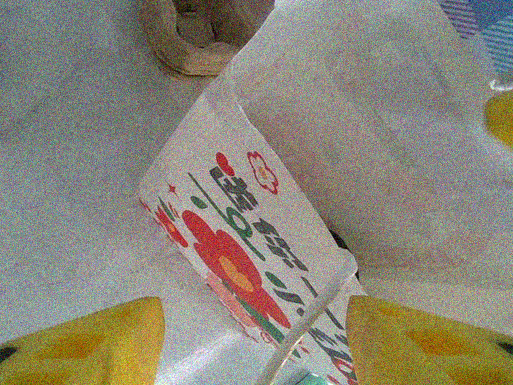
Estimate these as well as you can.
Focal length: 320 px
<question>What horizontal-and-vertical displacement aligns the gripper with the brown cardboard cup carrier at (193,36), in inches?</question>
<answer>2.5 inches to the left and 3.0 inches up to line up with the brown cardboard cup carrier at (193,36).</answer>
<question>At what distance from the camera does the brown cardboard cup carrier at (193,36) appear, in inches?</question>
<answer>It's about 13.2 inches away.</answer>
